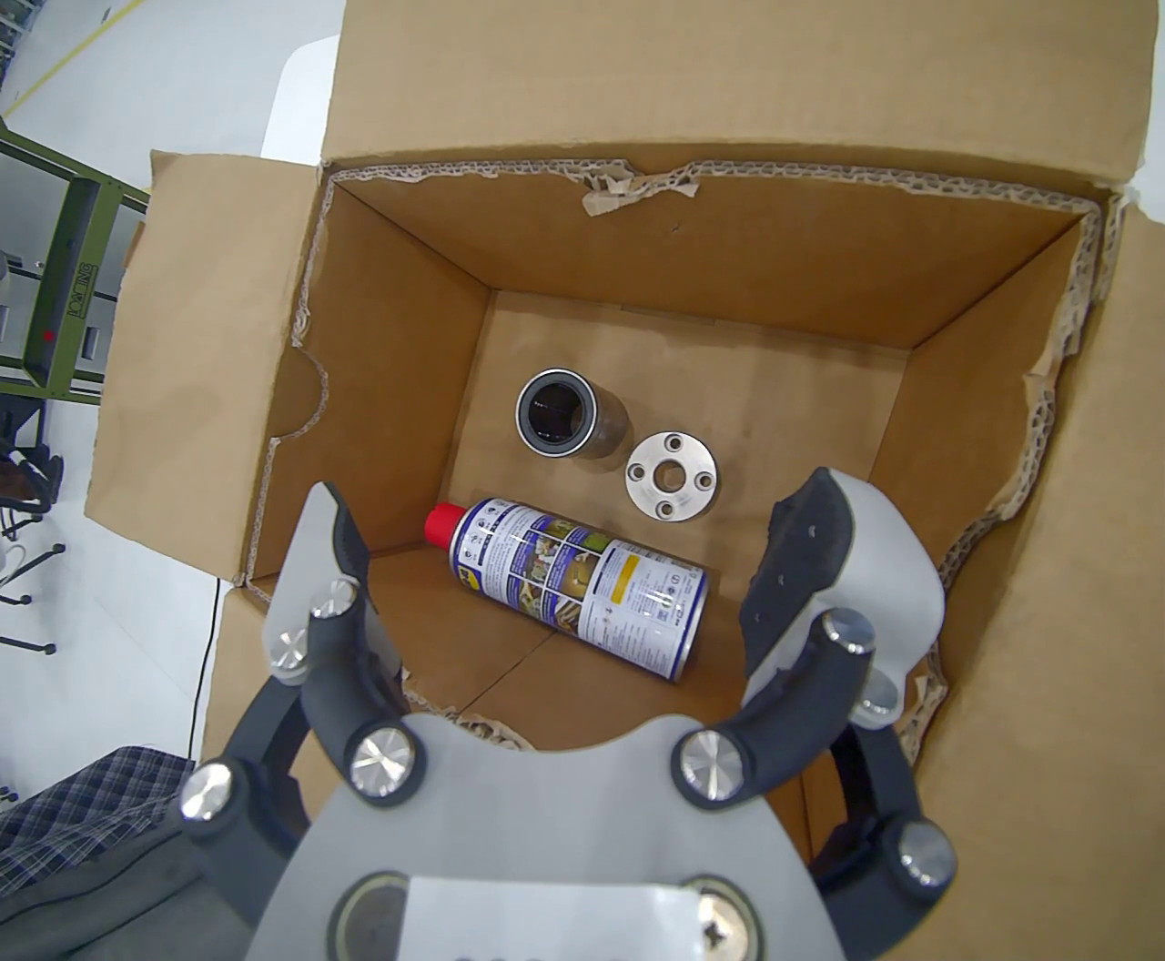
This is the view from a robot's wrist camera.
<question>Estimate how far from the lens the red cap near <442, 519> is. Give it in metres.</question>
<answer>Roughly 0.306 metres from the viewpoint.</answer>
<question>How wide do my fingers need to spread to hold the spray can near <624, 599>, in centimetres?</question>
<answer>I'd estimate 6.2 centimetres.</answer>
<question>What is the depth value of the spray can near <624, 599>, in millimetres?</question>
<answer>It's roughly 239 millimetres from the lens.</answer>
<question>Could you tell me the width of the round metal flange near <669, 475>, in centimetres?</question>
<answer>Around 5.6 centimetres across.</answer>
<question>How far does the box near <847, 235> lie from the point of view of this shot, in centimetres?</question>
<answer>Close to 14.6 centimetres.</answer>
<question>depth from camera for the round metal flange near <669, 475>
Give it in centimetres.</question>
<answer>Depth: 28.1 centimetres.</answer>
